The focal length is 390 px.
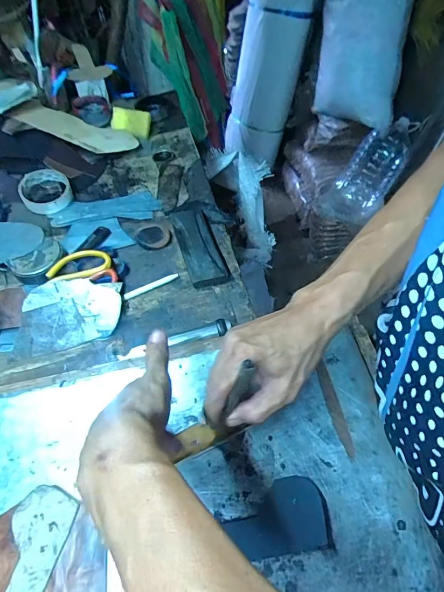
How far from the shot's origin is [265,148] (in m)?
2.017

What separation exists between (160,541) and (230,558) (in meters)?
0.034

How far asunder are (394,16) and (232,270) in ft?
4.944

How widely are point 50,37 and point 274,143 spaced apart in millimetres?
1408

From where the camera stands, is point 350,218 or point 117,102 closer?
point 117,102

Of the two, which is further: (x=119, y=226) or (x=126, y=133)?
(x=126, y=133)

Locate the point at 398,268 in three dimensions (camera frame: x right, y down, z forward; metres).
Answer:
(0.162, -0.025, 0.355)

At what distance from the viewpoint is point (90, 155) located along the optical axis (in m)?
0.772

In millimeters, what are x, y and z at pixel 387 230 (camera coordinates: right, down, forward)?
(155, -62, 364)

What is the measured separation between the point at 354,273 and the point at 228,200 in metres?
0.763

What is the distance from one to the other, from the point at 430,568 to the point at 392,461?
8.3 centimetres

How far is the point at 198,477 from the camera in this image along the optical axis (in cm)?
37.5

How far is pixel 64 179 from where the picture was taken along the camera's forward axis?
0.721 meters

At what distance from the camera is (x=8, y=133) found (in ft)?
2.394

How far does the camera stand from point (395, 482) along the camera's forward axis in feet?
1.165

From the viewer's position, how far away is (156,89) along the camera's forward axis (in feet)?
3.446

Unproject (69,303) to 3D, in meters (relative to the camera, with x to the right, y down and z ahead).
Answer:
(-0.204, 0.010, 0.518)

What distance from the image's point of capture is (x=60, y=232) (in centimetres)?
64.1

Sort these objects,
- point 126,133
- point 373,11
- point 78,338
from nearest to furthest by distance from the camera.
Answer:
point 78,338 → point 126,133 → point 373,11

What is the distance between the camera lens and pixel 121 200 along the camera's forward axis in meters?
0.703

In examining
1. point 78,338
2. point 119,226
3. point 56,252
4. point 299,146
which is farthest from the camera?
point 299,146

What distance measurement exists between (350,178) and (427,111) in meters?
0.390

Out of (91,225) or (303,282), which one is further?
(303,282)
